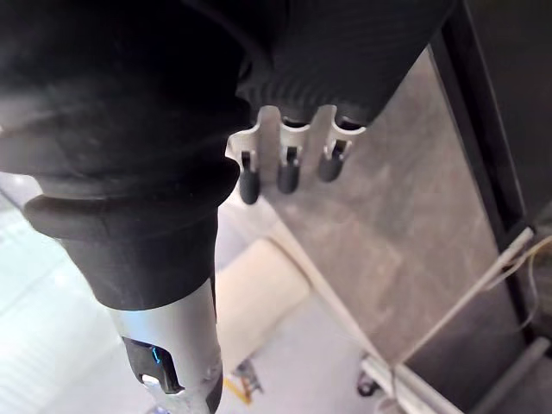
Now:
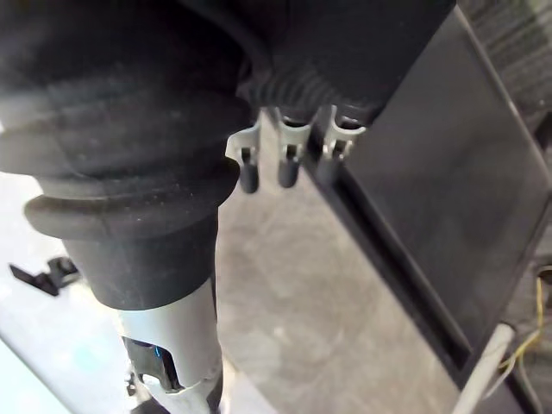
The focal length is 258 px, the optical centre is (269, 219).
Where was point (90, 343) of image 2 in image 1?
hidden
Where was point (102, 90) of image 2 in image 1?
on the gripper
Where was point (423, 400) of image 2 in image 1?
[462, 263]
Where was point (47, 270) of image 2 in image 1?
hidden
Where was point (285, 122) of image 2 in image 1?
on the gripper
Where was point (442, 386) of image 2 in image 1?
[484, 252]
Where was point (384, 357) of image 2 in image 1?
[432, 213]
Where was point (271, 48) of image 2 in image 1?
on the gripper
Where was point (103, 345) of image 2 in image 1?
hidden
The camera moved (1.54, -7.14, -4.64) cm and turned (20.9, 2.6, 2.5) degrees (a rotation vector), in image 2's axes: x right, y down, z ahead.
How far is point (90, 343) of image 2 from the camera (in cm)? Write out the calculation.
Match in image 1: hidden, so can't triangulate
Depth by eye ≈ 53.9 cm
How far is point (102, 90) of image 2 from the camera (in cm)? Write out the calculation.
Match in image 1: it moves with the camera, so can't triangulate
Depth by eye ≈ 4.2 cm
